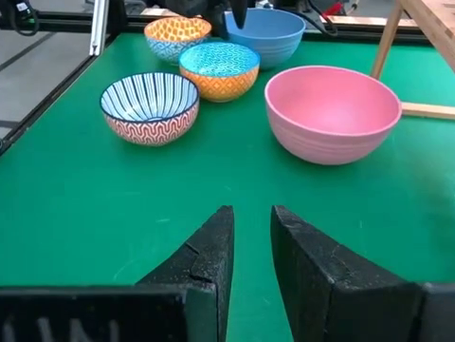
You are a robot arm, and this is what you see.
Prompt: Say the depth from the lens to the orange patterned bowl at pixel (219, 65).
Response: around 50 cm

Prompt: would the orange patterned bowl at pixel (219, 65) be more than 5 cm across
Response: yes

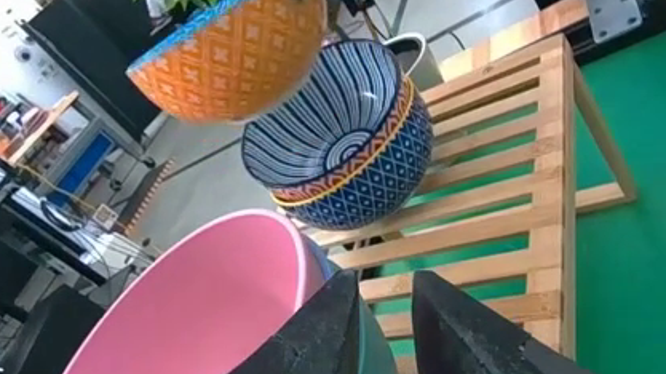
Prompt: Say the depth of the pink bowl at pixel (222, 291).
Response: around 26 cm

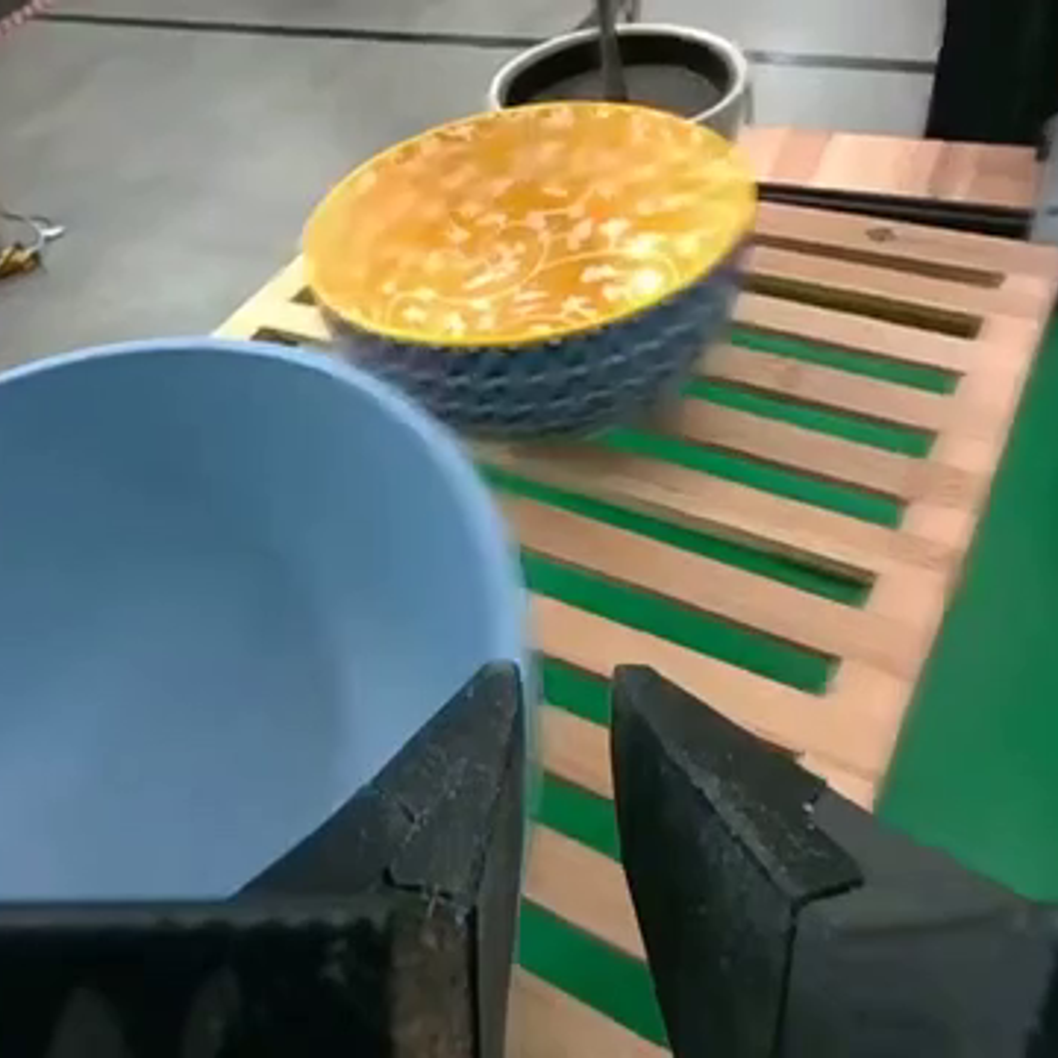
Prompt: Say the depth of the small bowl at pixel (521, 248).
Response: around 28 cm

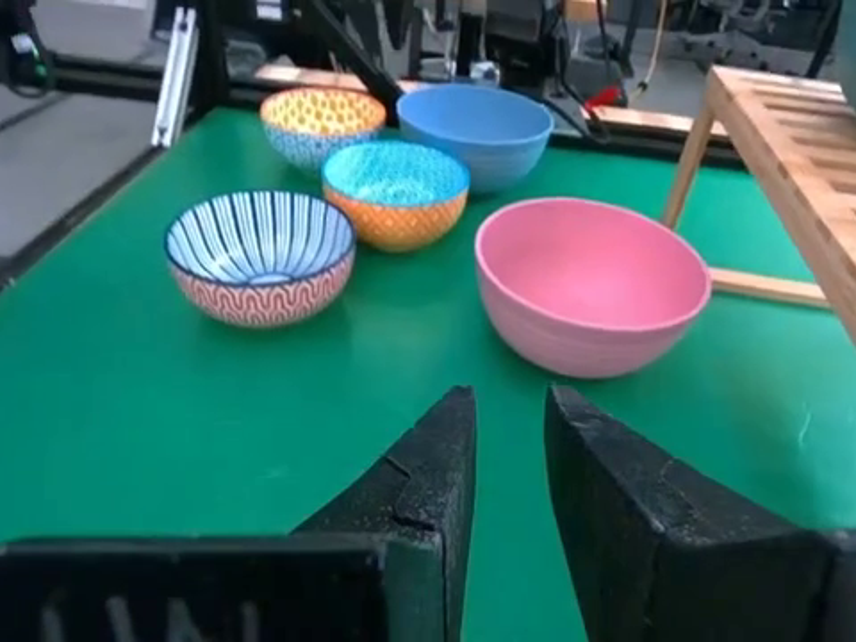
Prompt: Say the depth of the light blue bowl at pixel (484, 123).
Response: around 62 cm

